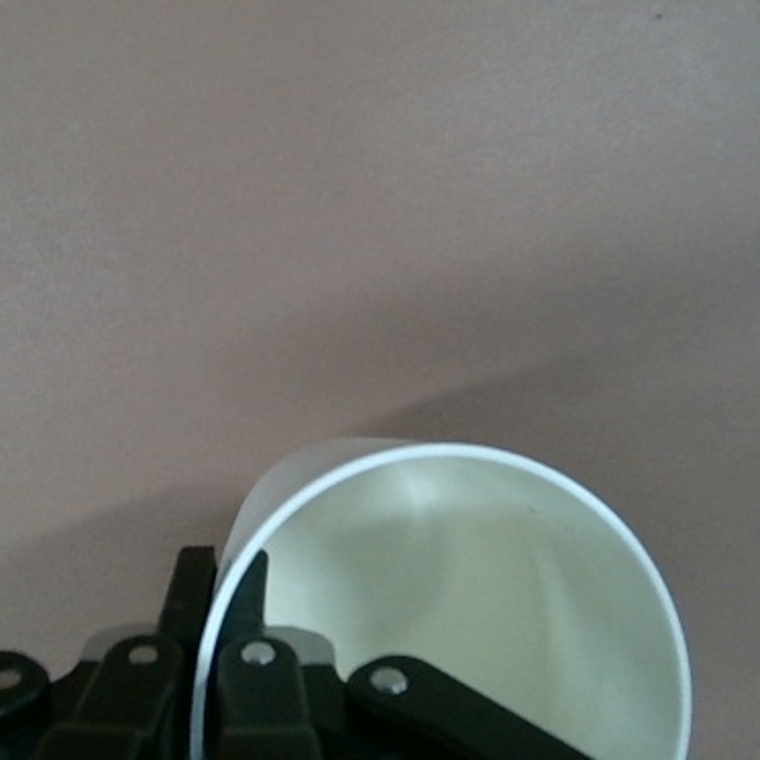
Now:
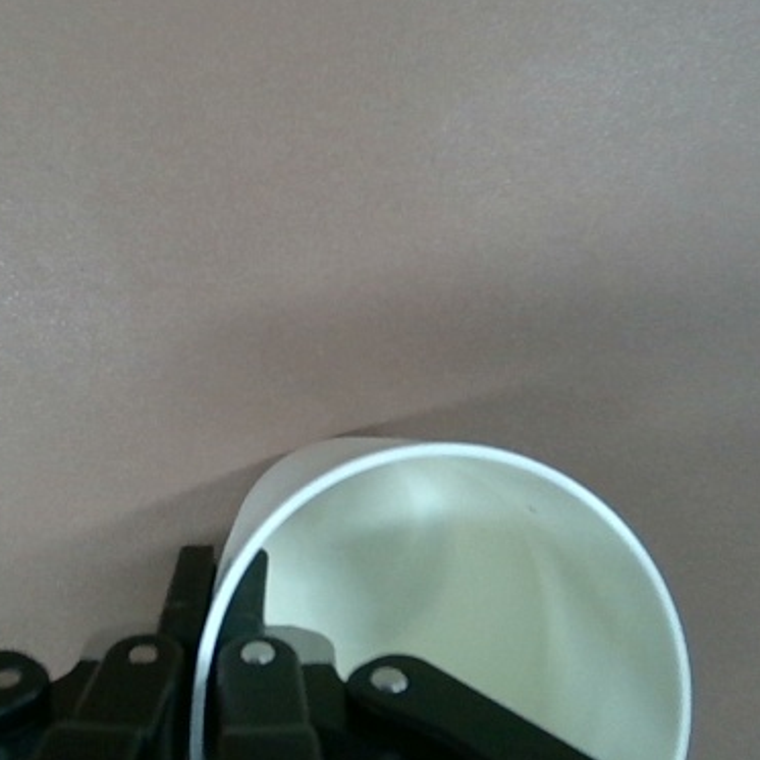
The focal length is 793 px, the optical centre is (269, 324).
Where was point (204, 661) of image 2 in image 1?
moved
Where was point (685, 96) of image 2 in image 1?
[556, 111]
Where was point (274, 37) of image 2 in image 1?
[236, 67]
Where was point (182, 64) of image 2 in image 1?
[165, 88]
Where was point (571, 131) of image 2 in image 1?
[467, 138]
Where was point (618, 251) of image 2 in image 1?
[504, 231]
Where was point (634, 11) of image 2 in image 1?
[517, 44]
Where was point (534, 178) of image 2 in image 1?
[439, 175]
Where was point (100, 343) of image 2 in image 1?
[105, 304]
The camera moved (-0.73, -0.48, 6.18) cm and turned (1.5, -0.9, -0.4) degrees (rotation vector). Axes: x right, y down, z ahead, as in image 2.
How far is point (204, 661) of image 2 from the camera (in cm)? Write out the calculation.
Match in image 1: it moved, so can't triangulate
Depth by eye ≈ 12.2 cm
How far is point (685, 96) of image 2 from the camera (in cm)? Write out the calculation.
Match in image 1: (556, 111)
Lens distortion: small
Corrected for the turn = (556, 111) rotated by (-1.5, 0.9, 0.4) degrees = (570, 134)
Disparity in x = 570 - 685 = -115 px
Pixels from centre = 570 - 269 = 301 px
Depth = (focal length · move right - pixels from centre · move ahead) / disparity = (793 · (-0.73) - 301 · 6.18) / (-115) = (-578.89 - 1860.18) / (-115) = -2439.07 / (-115) = 21.2 cm
